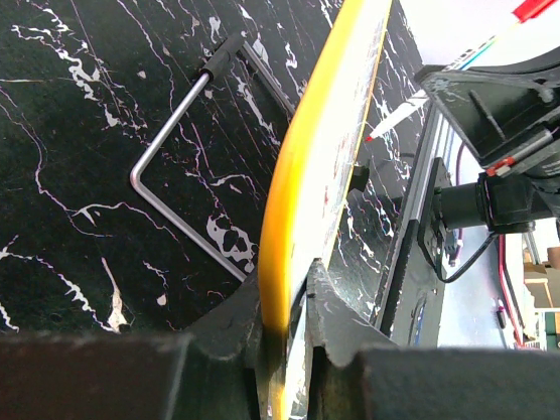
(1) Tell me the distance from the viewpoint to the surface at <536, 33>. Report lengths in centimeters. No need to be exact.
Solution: approx. 64 cm
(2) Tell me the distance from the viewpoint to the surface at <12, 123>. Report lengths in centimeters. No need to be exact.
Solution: approx. 17 cm
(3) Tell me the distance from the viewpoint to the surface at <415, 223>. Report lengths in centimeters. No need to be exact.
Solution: approx. 51 cm
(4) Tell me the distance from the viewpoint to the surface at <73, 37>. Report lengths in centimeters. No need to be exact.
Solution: approx. 20 cm
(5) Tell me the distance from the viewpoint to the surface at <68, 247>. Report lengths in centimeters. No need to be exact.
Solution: approx. 18 cm
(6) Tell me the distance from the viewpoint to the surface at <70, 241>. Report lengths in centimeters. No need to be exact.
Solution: approx. 18 cm
